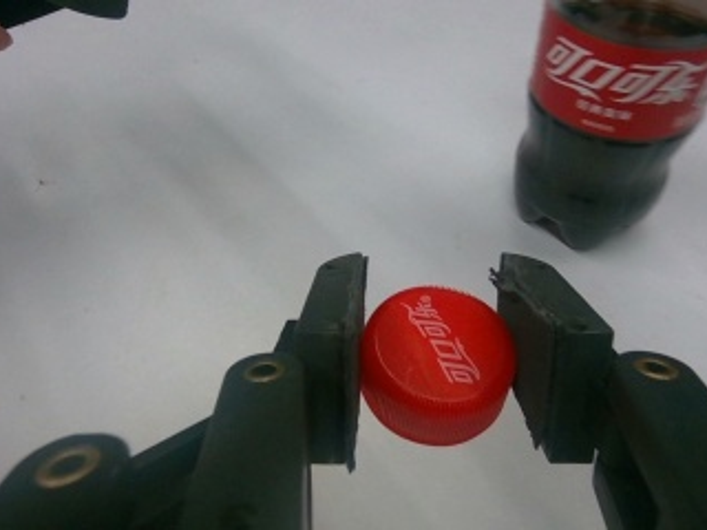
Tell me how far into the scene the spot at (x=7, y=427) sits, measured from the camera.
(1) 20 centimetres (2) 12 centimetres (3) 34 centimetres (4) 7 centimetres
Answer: (1) 20 centimetres
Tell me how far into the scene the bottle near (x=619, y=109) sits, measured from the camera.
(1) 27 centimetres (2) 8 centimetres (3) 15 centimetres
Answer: (3) 15 centimetres
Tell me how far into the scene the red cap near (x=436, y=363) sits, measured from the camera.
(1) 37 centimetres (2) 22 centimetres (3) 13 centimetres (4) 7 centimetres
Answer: (4) 7 centimetres
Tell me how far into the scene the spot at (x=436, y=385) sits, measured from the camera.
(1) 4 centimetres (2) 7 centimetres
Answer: (2) 7 centimetres
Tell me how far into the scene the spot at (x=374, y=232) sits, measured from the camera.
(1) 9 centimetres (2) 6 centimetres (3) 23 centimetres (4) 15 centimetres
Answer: (3) 23 centimetres
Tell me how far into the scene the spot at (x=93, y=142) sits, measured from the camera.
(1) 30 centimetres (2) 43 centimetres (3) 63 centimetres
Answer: (1) 30 centimetres
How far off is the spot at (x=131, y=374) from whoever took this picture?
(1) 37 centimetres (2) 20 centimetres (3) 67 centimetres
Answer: (2) 20 centimetres
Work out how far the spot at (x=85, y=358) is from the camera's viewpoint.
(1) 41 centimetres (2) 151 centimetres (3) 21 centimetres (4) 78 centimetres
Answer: (3) 21 centimetres
